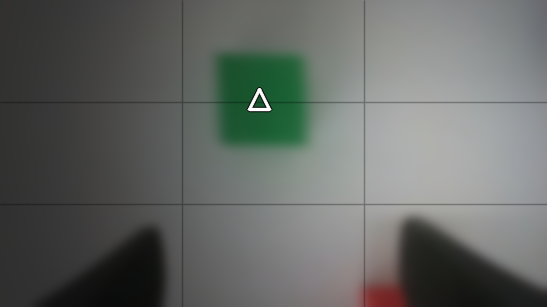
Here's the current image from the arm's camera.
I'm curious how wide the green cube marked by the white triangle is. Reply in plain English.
Edge to edge, the green cube marked by the white triangle spans 49 mm.
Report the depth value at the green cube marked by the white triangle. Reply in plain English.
From the lens, the green cube marked by the white triangle is about 213 mm away.
